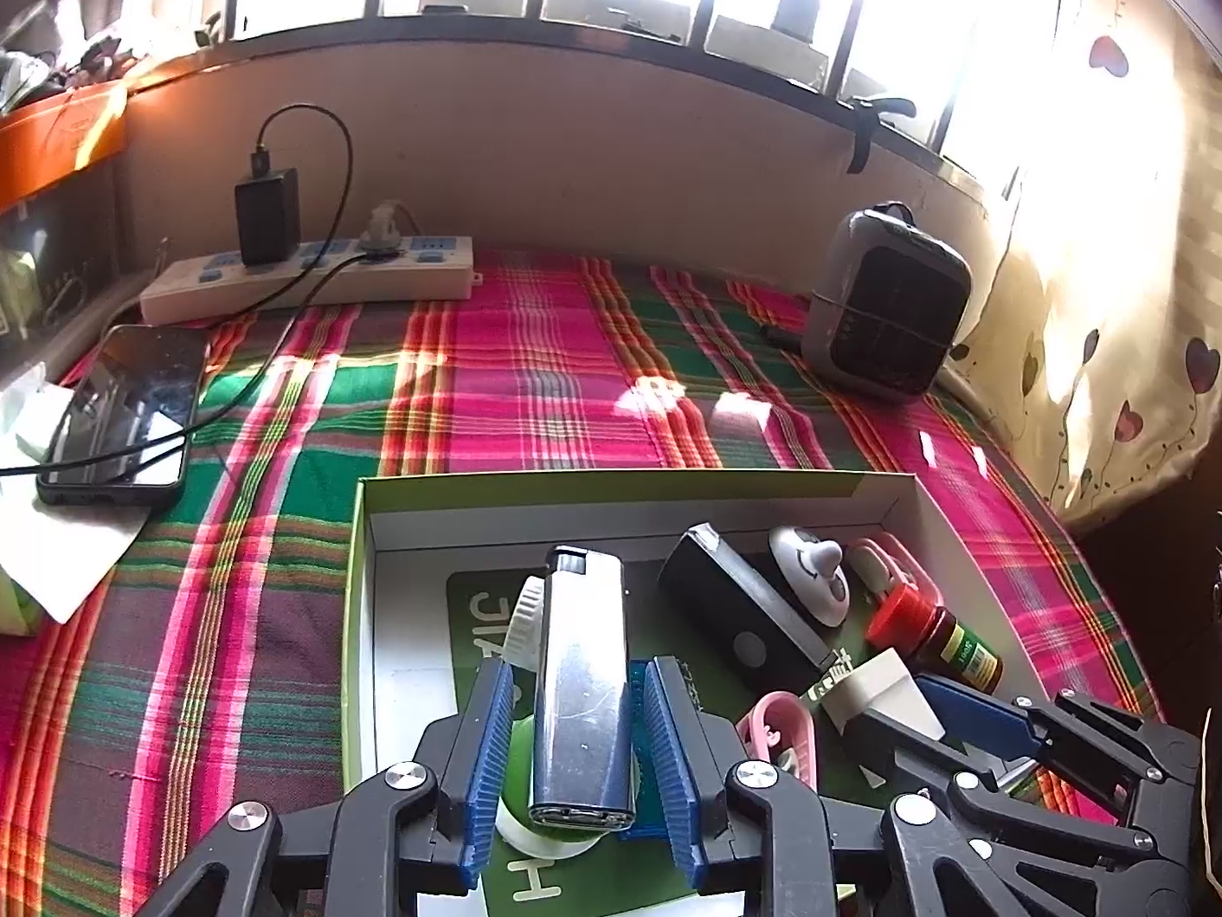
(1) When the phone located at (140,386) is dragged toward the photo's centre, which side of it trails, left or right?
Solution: left
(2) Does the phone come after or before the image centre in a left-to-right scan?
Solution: before
